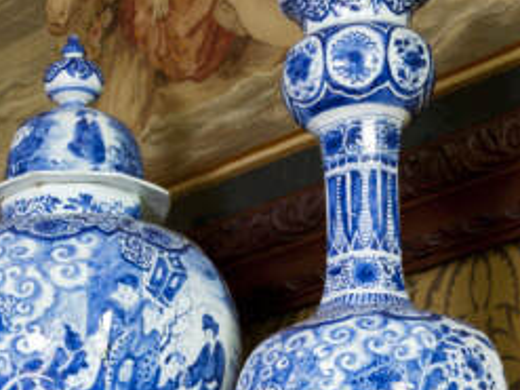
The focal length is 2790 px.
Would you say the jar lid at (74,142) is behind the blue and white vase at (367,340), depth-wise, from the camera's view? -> yes
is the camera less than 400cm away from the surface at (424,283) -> yes
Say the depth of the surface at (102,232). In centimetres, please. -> 274.6cm
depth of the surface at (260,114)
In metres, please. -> 3.079m
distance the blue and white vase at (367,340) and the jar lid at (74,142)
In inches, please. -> 22.7in
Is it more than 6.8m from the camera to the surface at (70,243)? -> no
